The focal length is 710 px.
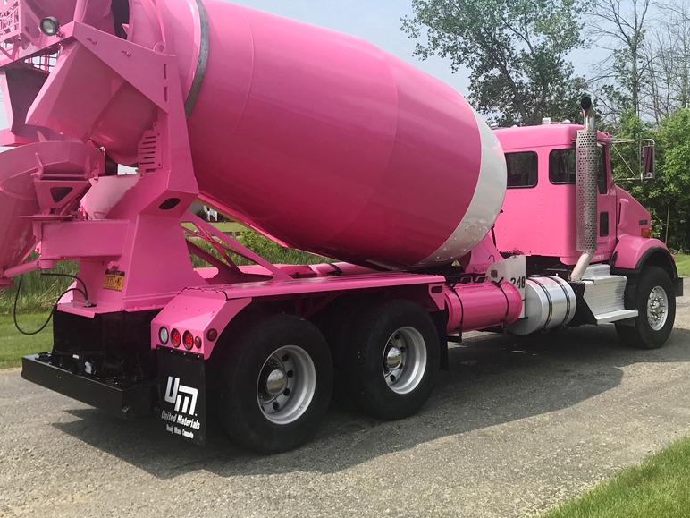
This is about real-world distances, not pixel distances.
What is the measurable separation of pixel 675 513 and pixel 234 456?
9.43ft

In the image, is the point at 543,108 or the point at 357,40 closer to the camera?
the point at 357,40

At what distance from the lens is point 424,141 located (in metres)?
6.39

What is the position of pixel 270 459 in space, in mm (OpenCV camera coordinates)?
(-542, 1446, 5178)

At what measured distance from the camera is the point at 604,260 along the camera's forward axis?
9548 millimetres

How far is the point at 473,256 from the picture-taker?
26.2 feet

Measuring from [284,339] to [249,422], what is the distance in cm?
64

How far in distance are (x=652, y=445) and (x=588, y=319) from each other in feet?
11.0

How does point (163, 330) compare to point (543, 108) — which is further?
point (543, 108)

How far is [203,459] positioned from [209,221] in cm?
241

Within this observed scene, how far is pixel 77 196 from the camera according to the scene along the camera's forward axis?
5302mm

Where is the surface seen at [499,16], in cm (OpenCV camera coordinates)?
(705, -1111, 3270)

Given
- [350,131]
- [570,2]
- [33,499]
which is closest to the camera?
[33,499]

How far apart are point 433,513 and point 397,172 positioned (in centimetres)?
296

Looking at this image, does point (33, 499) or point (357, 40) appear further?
point (357, 40)

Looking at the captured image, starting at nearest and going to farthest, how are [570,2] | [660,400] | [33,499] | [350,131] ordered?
[33,499] → [350,131] → [660,400] → [570,2]

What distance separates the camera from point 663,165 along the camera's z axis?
92.8ft

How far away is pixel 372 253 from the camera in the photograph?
7.07 meters

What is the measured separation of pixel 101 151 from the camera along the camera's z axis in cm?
551

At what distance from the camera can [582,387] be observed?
24.4 ft

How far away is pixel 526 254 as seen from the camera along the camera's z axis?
31.3 feet

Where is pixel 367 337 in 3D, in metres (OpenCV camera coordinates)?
(0.18, 0.64, 5.88)

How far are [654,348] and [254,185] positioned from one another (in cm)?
638
